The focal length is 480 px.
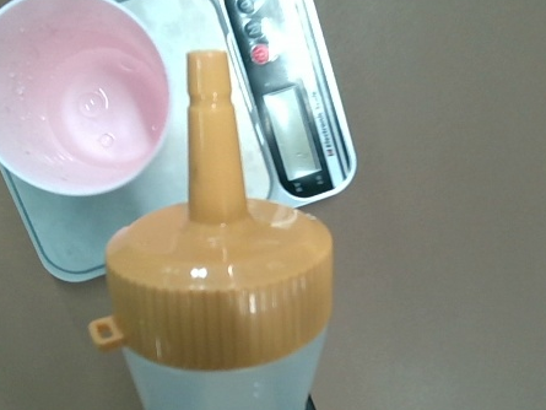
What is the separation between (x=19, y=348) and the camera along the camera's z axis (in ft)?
1.027

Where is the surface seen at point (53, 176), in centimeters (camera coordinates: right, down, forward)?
(-9.2, -1.2, 20.0)

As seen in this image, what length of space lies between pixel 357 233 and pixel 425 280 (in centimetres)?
6.4

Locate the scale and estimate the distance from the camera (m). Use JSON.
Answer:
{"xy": [295, 119], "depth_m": 0.297}

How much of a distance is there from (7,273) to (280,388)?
0.884 feet

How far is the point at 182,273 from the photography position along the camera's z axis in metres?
0.088

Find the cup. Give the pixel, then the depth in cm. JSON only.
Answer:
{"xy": [70, 87], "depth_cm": 24.4}

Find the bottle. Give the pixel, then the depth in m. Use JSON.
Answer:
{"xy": [220, 291], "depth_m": 0.086}

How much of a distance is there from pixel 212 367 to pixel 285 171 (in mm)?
217

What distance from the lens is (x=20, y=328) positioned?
0.312m

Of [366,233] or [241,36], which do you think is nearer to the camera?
[241,36]

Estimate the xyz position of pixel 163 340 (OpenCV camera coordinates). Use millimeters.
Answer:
(-21, 26, 90)

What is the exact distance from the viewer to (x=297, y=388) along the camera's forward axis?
10.7 centimetres

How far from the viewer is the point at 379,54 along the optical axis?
32.1 cm

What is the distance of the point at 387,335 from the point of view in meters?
0.348

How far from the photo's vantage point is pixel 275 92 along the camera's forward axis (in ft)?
0.962

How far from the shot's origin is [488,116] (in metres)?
0.336

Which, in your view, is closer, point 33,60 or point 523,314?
point 33,60

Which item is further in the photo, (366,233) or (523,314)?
(523,314)

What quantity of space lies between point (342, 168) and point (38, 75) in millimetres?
179
